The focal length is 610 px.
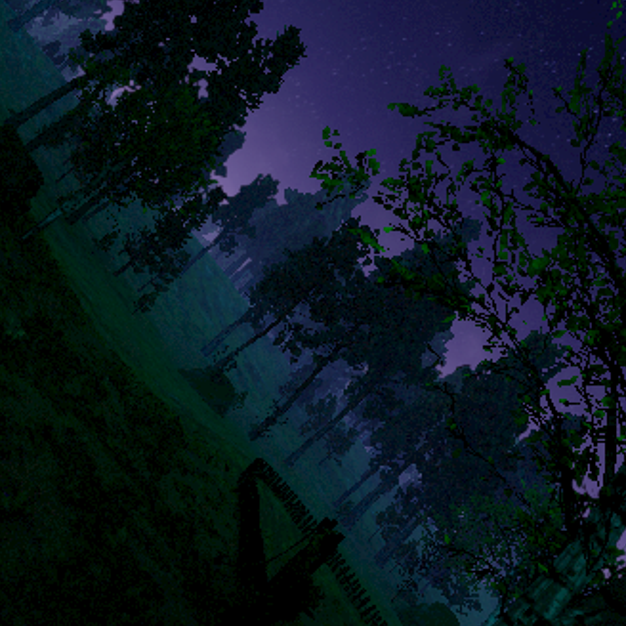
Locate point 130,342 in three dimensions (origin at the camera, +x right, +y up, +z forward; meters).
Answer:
(-14.00, -2.12, 45.80)

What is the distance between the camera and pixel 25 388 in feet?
52.4

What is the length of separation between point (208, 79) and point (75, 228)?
859 inches

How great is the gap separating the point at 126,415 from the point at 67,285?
1404 centimetres

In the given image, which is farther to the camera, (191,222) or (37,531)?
(191,222)

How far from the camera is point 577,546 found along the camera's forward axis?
10.7 meters

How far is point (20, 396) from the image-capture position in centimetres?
1519

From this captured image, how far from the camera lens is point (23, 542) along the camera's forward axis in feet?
36.0

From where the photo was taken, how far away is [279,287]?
77.8 meters

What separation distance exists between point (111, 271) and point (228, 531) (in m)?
47.8

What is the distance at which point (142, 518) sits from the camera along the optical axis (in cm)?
1705

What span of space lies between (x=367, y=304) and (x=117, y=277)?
30.6 metres

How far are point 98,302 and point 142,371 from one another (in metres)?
6.18

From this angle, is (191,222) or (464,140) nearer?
(464,140)

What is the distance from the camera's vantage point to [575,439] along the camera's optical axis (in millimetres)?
10911

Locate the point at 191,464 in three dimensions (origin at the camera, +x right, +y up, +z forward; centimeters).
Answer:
(-605, -723, 3041)

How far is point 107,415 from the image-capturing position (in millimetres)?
21487

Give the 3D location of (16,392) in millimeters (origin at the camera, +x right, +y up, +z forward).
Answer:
(-7459, -1948, 14910)

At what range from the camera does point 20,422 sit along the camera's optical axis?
1407 cm

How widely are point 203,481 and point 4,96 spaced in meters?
66.0
